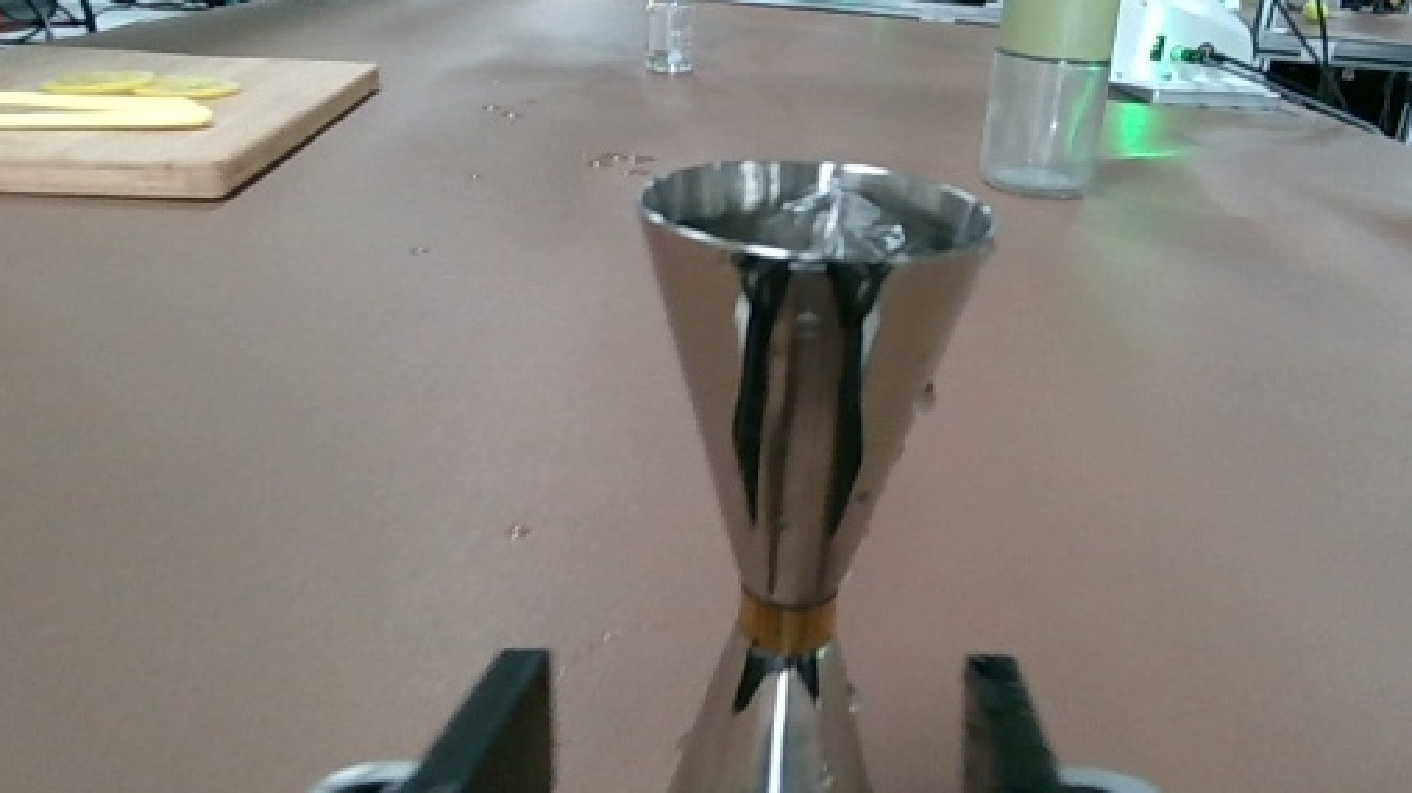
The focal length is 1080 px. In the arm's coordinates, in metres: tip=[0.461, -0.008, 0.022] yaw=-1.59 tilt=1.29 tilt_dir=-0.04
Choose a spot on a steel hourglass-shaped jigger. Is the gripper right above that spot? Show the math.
Steel hourglass-shaped jigger: at (814, 446)
Going straight down, the gripper lands at: (758, 699)
Gap right in the image ≈ 0.005 m
Gap up in the image ≈ -0.018 m, after correcting for the viewing angle (in raw pixels, the point is above the landing spot)
Image right, in the arm's axes = (cos(yaw), sin(yaw)) = (cos(-1.59), sin(-1.59)) = (-0.019, -1.000)
Image up, in the arm's axes = (-sin(yaw), cos(yaw)) = (1.000, -0.019)
Move = gap right * image right + gap up * image up = 0.005 * (-0.019, -1.000) + (-0.018) * (1.000, -0.019) = (-0.018, -0.005) m
New position = tip + move = (0.461, -0.008) + (-0.018, -0.005) = (0.443, -0.013) m
Distance to move = sqrt((-0.018)^2 + (-0.005)^2) = 0.019 m
Lined up (within 0.02 m)? 0.019 < 0.02, so yes
